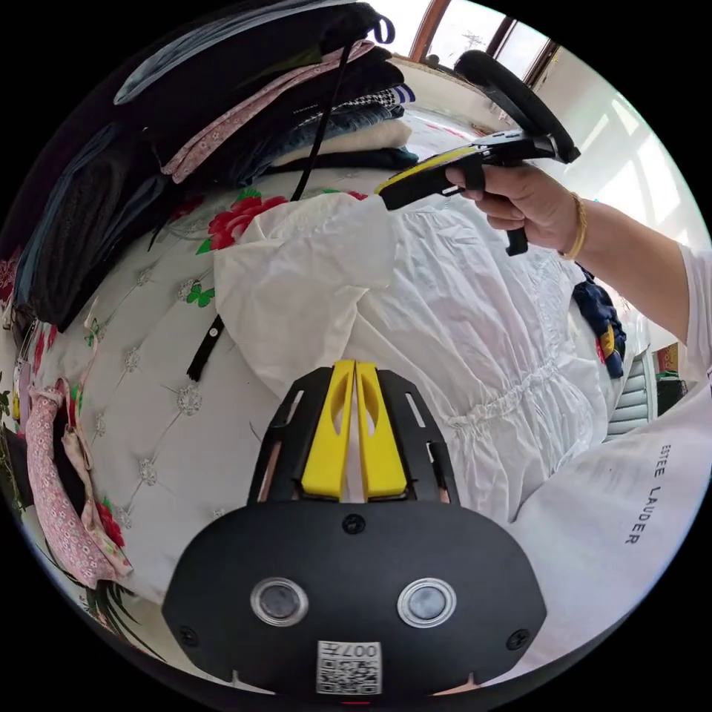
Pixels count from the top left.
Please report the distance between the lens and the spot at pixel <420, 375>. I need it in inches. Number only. 11.4
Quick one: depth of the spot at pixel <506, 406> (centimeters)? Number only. 30.7
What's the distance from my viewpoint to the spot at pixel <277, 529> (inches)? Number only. 1.7
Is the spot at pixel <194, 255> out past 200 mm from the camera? Yes.
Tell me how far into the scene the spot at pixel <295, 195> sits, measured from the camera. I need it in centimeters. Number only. 37.1
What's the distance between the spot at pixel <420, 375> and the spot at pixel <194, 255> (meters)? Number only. 0.477
